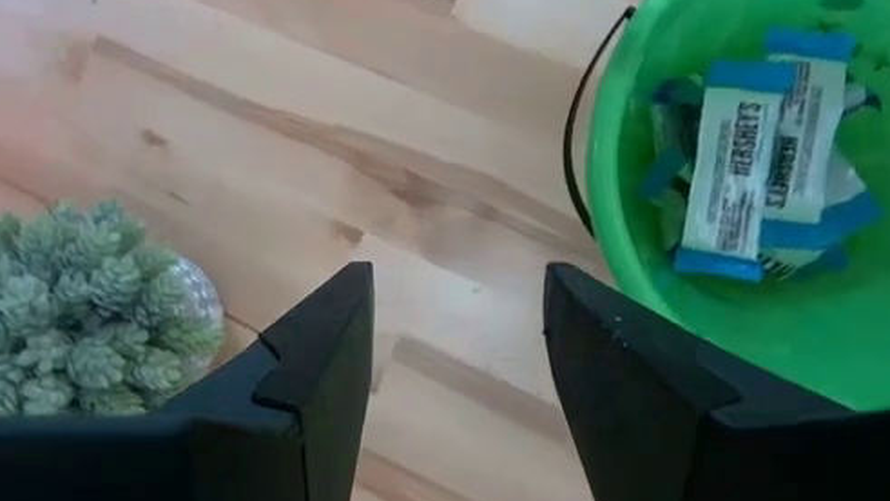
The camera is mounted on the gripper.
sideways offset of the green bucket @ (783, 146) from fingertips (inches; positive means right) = 5.6
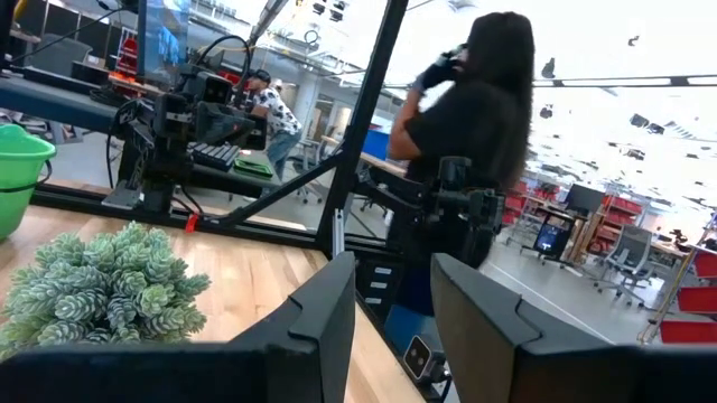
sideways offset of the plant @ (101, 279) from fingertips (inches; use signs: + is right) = -8.2
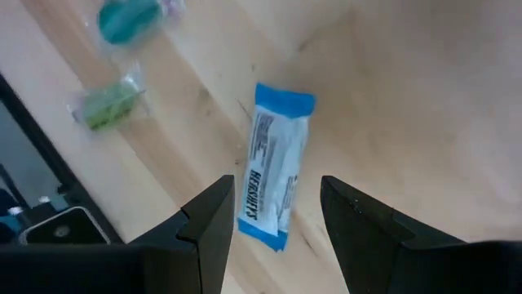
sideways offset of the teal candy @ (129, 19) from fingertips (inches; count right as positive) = -3.6
